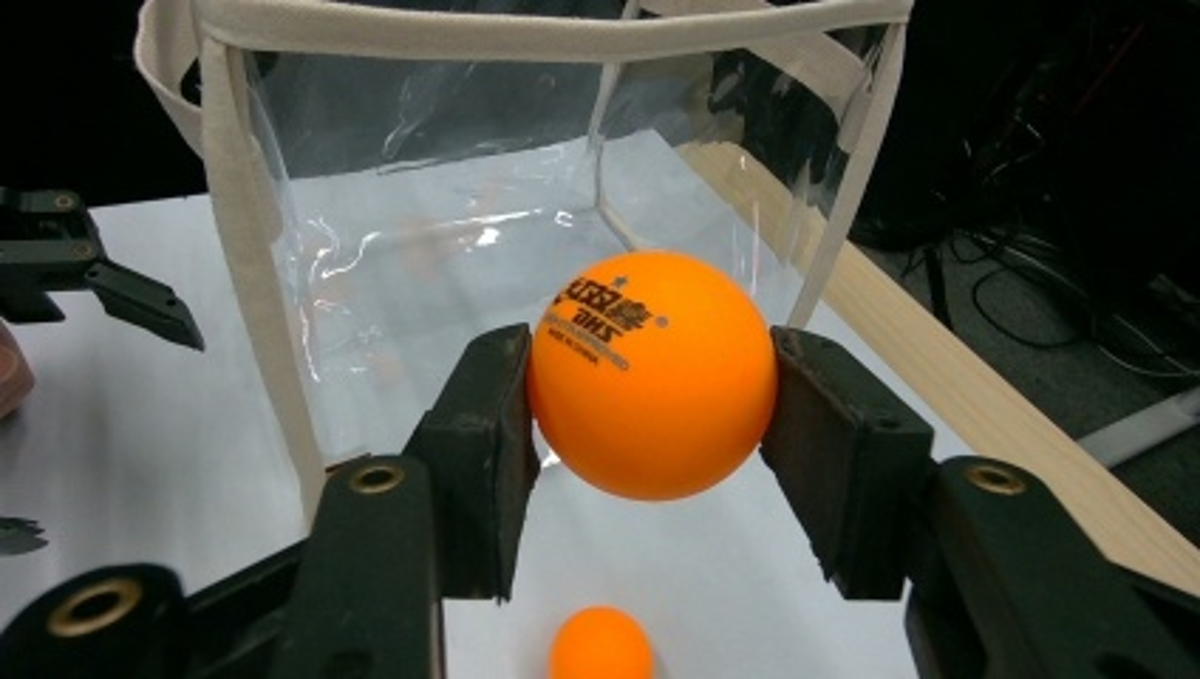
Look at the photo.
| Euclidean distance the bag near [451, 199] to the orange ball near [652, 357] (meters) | 0.403 |
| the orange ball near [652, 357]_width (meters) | 0.031 |
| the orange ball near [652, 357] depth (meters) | 0.070 |
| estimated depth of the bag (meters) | 0.443 |
